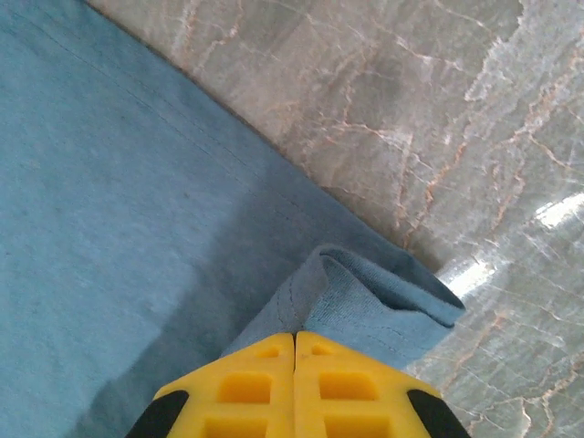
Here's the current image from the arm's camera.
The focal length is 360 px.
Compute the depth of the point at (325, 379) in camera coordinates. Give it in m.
approx. 0.070 meters
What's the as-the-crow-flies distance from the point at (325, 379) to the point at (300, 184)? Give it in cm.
approx. 8.1 centimeters
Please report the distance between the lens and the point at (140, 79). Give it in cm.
approx. 13.6 centimeters
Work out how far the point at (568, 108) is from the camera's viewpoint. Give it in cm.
approx. 11.6 centimeters
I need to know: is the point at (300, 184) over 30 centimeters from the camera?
no
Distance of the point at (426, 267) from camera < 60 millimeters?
no
